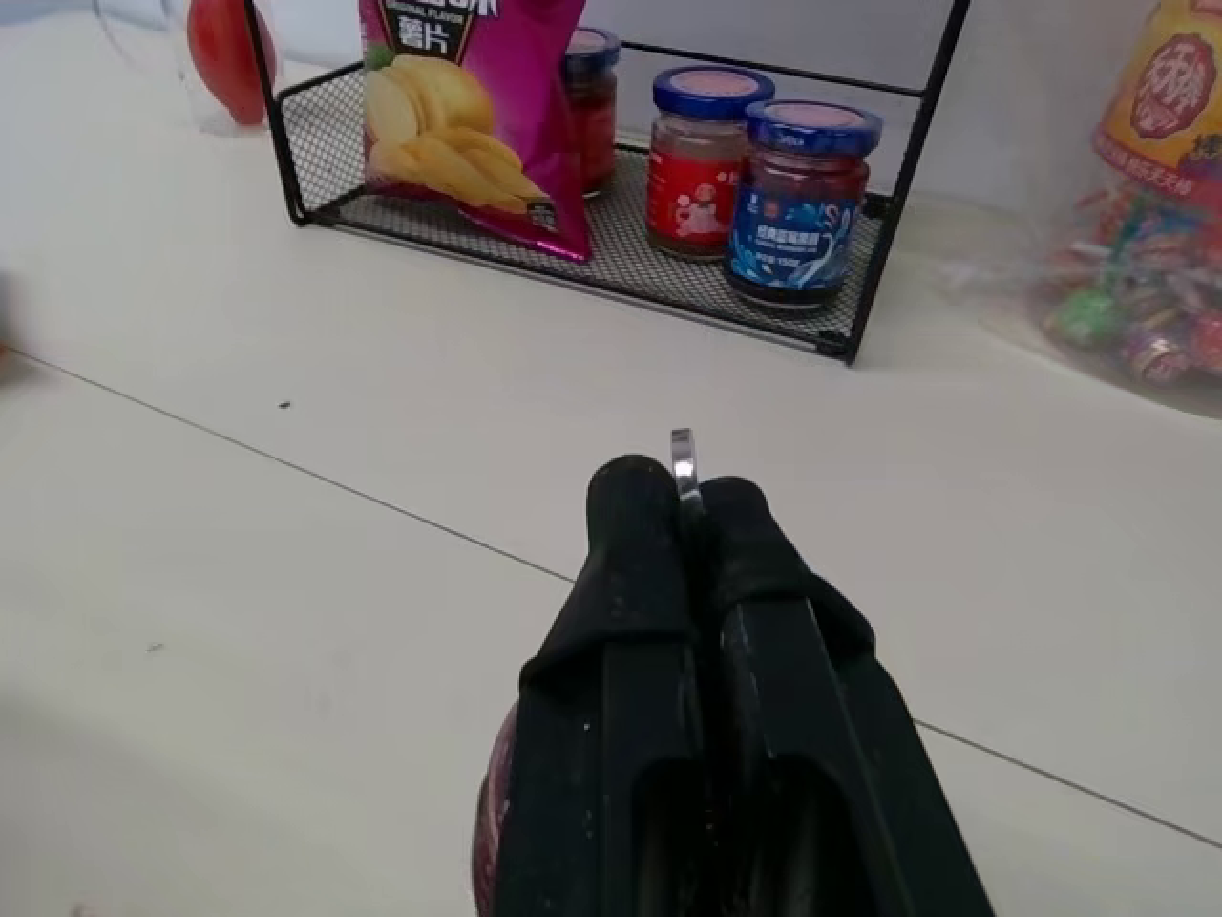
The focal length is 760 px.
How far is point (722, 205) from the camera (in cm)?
38.1
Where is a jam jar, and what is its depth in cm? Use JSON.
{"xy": [804, 170], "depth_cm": 32.8}
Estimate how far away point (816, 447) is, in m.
0.30
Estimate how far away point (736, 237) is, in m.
0.36
